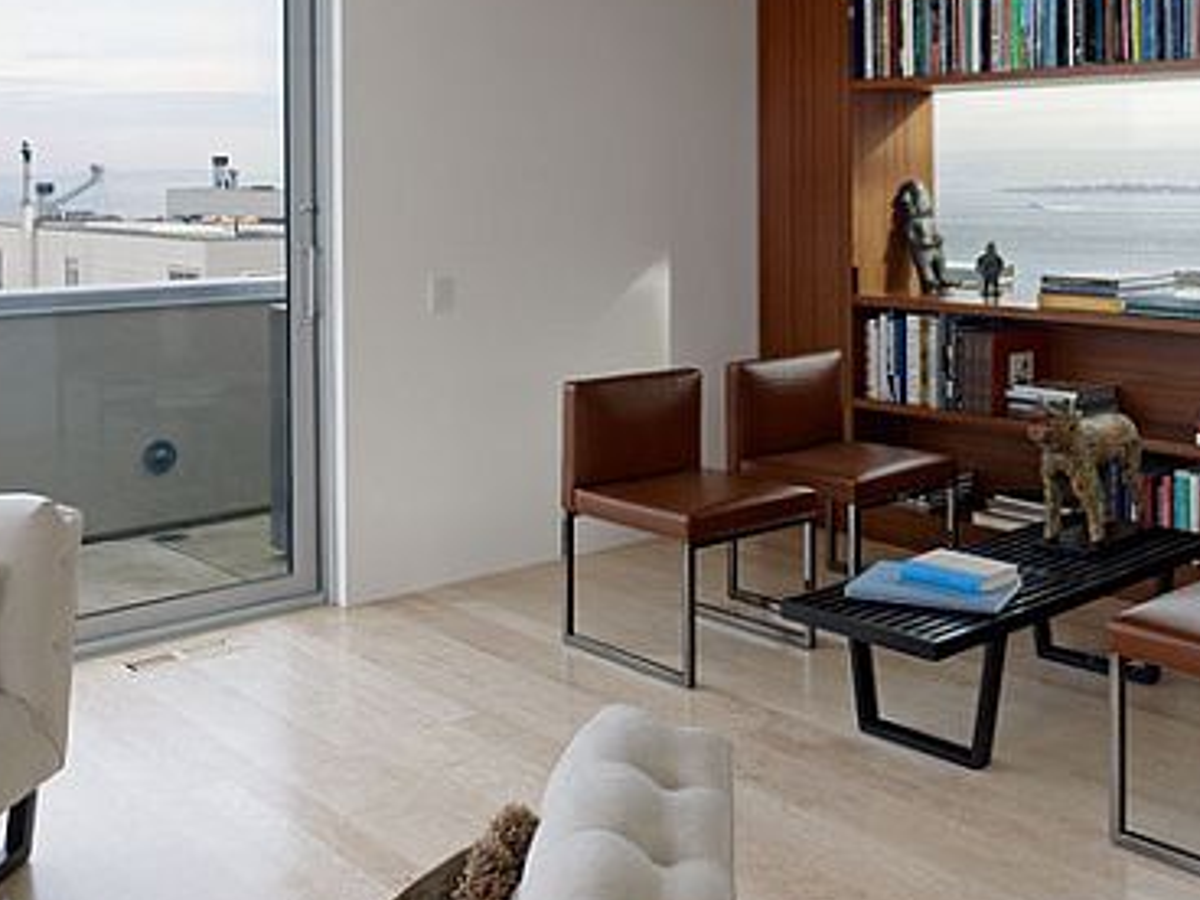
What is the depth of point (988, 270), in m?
5.22
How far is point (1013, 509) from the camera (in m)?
5.09
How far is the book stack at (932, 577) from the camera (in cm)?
357.9
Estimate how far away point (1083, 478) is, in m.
3.96
